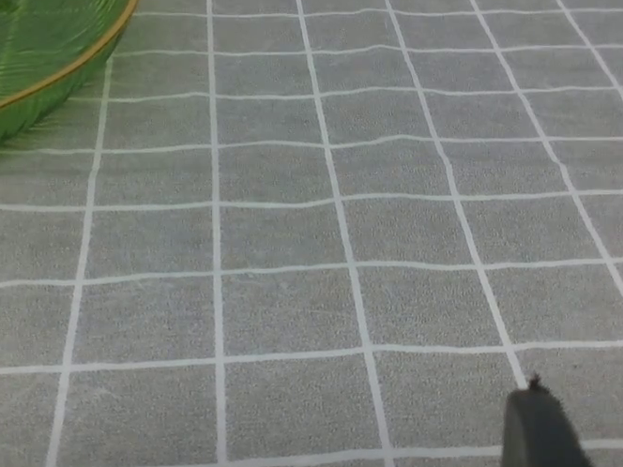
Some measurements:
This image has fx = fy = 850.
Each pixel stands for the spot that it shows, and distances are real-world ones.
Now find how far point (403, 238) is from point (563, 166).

0.091m

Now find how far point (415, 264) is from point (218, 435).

0.105m

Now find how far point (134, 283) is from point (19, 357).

0.049m

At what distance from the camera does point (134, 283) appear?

0.311m

